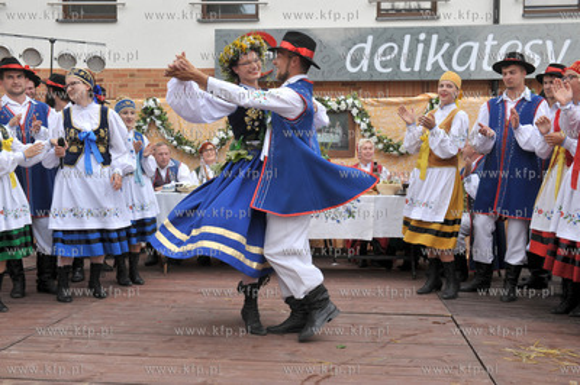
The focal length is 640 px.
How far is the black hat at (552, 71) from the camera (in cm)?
530.0
